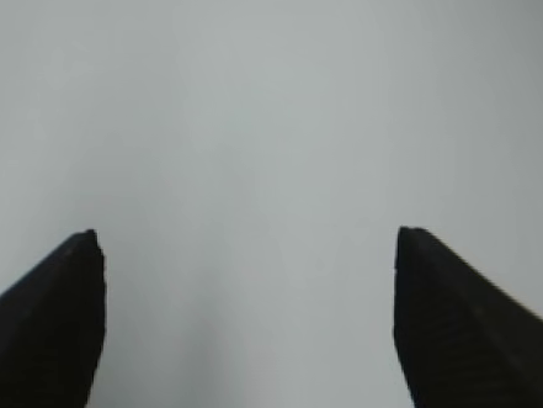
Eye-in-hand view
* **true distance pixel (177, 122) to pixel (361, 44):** 158 mm.
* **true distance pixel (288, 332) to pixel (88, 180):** 154 mm.
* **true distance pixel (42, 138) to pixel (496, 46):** 346 mm.
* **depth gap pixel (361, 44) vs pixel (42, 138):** 71 mm.
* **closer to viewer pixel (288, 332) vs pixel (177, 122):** Pixel (288, 332).
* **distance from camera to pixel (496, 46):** 473 mm.
